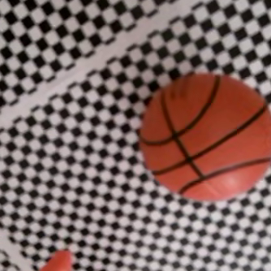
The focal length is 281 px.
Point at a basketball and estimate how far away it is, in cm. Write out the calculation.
Pixel: (209, 135)
Edge pixels: (208, 74), (208, 199)
Span in pixels = 199 - 74 = 125 px
Real span ~ 5.7 cm
Depth = focal length * real span / span in pixels = 281 * 5.7 / 125 = 12.8 cm
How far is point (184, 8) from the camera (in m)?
0.152
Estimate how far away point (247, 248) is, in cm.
20.1
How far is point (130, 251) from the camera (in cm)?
20.5
